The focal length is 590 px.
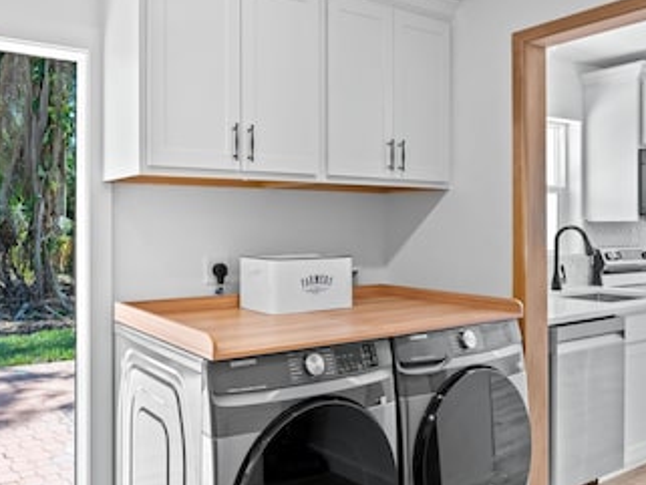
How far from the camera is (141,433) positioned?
196 cm

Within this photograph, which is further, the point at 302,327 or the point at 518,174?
the point at 518,174

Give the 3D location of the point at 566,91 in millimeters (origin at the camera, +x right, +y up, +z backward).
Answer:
(1549, 1006, -4273)

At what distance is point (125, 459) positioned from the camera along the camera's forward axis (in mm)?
2070

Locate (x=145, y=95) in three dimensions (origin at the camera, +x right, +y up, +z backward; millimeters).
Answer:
(-594, 492, -1870)

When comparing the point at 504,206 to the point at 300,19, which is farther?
the point at 504,206

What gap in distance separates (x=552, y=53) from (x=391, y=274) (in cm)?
196

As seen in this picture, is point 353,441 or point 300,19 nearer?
point 353,441

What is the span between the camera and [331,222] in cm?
291

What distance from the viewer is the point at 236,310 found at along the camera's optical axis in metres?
2.39

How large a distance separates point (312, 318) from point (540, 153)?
1233 millimetres

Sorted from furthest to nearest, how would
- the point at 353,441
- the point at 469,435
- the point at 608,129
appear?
1. the point at 608,129
2. the point at 469,435
3. the point at 353,441

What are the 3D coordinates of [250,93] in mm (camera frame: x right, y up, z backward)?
(-276, 551, -2142)

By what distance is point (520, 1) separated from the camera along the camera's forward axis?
2634mm

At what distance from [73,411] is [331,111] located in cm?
161

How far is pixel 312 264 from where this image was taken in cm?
239

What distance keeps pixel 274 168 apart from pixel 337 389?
84cm

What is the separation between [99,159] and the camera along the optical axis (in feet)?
6.91

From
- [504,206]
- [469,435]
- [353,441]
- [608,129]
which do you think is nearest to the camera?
[353,441]

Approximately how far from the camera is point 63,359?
7.50ft

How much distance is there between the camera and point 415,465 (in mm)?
2101

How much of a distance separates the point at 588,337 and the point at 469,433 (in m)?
1.24

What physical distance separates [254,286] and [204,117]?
722 mm
